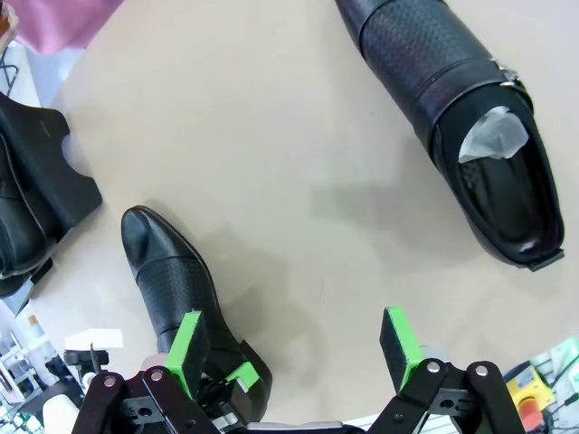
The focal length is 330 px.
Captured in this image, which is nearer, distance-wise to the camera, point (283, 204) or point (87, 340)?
point (283, 204)

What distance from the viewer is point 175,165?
1.110 ft

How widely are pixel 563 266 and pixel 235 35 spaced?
0.384m

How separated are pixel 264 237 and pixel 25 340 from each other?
348.5 centimetres

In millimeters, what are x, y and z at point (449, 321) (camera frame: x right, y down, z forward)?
(157, 96, 288)

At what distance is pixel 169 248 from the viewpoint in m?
0.332

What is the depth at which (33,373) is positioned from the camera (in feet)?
9.125

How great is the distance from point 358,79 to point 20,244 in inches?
15.74

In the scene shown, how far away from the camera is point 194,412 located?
78 mm

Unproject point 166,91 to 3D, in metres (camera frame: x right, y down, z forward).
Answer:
(-0.132, -0.142, 0.316)

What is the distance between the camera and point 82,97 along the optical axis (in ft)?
1.180

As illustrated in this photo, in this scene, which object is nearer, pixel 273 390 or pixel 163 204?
pixel 163 204

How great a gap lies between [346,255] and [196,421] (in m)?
0.243

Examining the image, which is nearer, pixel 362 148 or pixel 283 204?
pixel 362 148

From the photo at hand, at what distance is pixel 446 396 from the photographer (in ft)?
0.283

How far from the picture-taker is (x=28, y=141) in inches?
12.15

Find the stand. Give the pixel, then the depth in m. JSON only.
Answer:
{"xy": [50, 172], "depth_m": 0.329}

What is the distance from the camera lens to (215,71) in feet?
0.962
